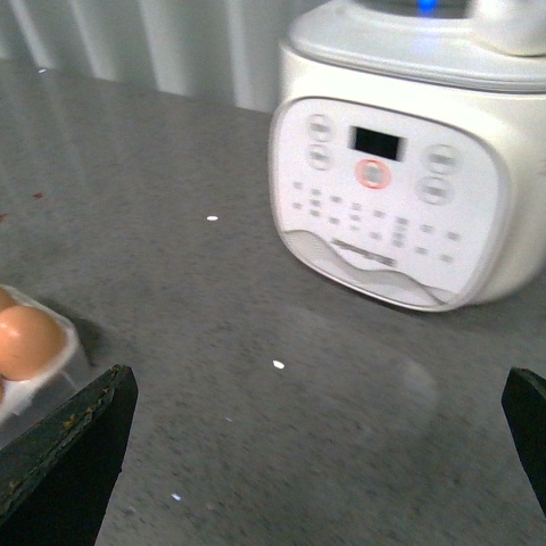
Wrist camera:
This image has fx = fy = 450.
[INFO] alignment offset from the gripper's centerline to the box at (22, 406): left by 0.16 m, then down by 0.13 m
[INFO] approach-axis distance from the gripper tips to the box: 0.11 m
